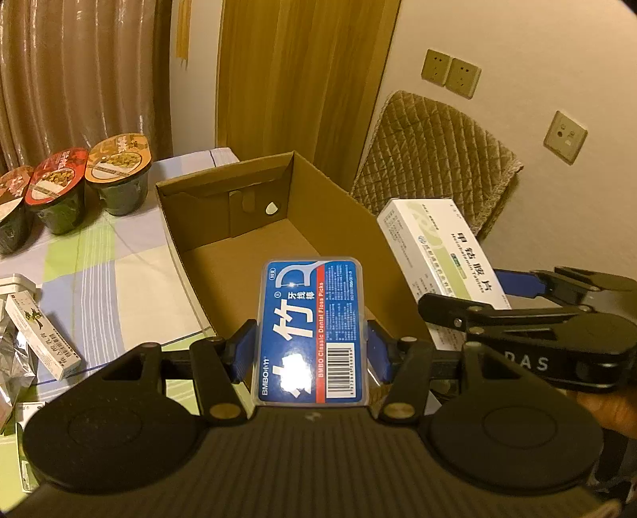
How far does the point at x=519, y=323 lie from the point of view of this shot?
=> 11.4 cm, roughly.
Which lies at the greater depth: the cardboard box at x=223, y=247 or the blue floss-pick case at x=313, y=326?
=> The cardboard box is more distant.
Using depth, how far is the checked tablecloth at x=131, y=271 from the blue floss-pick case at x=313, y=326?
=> Looks like 36.1 cm.
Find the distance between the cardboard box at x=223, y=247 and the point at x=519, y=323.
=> That's roughly 40.5 cm.
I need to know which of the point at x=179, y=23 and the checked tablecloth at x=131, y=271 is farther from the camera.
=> Looks like the point at x=179, y=23.
